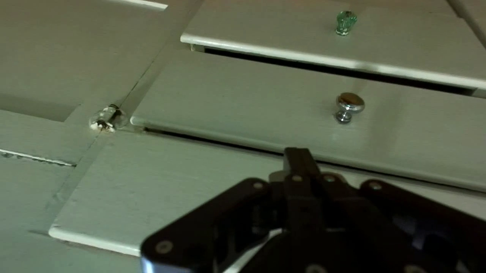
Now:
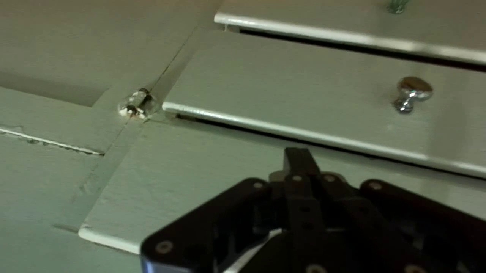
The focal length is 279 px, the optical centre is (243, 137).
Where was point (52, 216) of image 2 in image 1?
[26, 223]
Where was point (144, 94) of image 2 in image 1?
[113, 109]
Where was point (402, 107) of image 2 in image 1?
[342, 119]
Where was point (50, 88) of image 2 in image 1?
[24, 104]
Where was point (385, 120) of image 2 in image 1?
[327, 129]
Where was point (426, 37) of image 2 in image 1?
[367, 56]
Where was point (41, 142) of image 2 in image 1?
[15, 156]
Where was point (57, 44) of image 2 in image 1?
[31, 62]
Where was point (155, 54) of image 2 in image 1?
[125, 72]
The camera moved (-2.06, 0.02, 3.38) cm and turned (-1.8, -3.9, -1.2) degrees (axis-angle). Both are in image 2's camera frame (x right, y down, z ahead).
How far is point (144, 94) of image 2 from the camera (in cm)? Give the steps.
In image 1: (113, 109)
Lens distortion: small
Without the rotation = (113, 109) rotated by (1.8, 3.9, 1.2) degrees = (136, 99)
Disparity in x = 136 - 144 = -8 px, too small to triangulate
Estimated depth ≈ 28.4 cm
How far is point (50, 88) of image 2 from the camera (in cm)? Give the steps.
In image 1: (24, 104)
Lens distortion: small
Without the rotation = (24, 104) rotated by (1.8, 3.9, 1.2) degrees = (53, 93)
Disparity in y = 93 - 88 = 5 px, too small to triangulate
Estimated depth ≈ 30.1 cm
